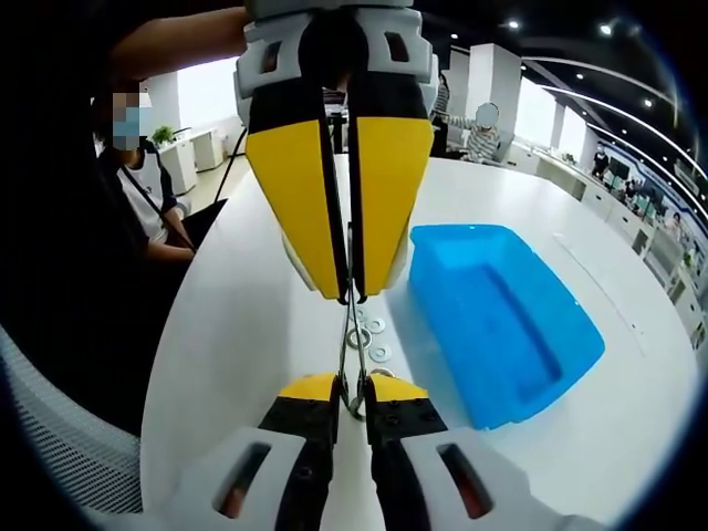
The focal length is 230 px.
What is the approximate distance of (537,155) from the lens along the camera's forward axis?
196.0 centimetres

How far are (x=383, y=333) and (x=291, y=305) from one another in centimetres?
8.0

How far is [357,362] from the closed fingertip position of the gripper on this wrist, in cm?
3.0

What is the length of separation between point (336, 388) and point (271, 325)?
0.10 meters

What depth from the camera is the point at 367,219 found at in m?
0.05

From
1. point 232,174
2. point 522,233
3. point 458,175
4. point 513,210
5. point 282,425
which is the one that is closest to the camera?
point 282,425

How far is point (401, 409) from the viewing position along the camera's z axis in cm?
7.4

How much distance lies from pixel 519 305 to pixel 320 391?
204mm

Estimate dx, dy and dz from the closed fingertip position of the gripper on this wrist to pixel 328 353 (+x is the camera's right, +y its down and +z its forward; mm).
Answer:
(-24, -2, 35)

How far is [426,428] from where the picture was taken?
60 mm

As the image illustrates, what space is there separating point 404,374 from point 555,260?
1.011 ft

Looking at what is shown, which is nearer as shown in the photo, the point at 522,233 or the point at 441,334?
the point at 441,334

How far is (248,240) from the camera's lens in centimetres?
26.6

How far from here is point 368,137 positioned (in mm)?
52

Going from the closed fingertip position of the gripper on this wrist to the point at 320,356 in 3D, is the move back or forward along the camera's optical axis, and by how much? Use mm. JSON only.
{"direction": "forward", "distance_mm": 32}

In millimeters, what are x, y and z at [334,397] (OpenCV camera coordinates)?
(-8, 51, 84)

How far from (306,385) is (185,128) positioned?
14.957ft

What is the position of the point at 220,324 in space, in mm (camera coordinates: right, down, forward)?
(-114, 46, 172)

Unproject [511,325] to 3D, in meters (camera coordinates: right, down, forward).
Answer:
(0.142, 0.050, 0.174)

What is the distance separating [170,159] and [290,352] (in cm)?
332.5

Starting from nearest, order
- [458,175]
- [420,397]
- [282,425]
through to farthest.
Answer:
1. [282,425]
2. [420,397]
3. [458,175]

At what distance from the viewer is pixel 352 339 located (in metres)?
0.17

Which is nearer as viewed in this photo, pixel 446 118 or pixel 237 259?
pixel 237 259

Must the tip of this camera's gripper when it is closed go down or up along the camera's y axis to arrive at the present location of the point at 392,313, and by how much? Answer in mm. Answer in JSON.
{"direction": "up", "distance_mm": 26}

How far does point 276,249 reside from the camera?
252mm

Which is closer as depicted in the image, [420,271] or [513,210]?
[420,271]

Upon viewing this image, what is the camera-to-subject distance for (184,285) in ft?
0.66
